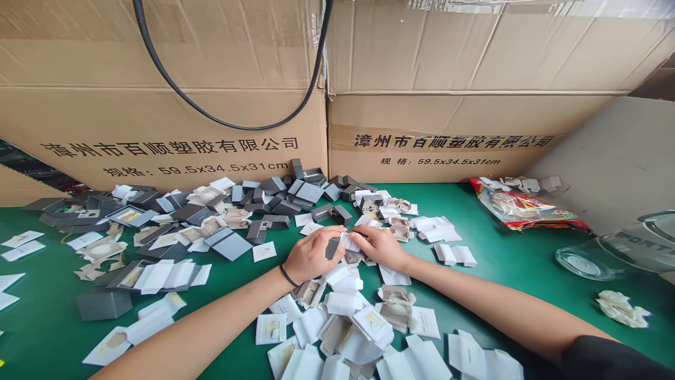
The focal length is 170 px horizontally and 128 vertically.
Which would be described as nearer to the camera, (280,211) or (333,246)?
(333,246)

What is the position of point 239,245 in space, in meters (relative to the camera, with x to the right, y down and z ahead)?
(-0.184, 0.138, 0.319)

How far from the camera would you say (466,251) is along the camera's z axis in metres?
0.33

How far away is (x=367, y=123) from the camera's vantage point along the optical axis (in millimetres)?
353

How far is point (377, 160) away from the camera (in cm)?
44.2

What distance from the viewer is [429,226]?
38.5 cm

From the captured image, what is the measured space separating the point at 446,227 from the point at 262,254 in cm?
40.1

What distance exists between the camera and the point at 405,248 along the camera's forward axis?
35.4 cm

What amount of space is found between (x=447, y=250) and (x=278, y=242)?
0.34 m

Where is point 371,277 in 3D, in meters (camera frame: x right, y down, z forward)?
(0.061, 0.200, 0.294)

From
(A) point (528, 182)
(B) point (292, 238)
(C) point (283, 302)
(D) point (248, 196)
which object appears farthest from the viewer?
(A) point (528, 182)

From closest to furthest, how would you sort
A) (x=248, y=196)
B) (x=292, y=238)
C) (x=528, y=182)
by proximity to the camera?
(x=292, y=238), (x=248, y=196), (x=528, y=182)

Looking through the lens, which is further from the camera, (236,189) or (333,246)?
(236,189)

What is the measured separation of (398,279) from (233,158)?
0.46 m

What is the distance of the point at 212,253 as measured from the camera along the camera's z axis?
0.33 meters

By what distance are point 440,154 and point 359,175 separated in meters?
0.22

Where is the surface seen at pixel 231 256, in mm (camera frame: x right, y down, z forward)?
(-192, 157, 307)

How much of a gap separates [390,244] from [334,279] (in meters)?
0.12

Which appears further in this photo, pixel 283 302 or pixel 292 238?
pixel 292 238

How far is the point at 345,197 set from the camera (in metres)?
0.45

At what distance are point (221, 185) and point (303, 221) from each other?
227 millimetres

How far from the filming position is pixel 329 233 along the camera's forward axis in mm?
255

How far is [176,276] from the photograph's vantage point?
25.9 cm
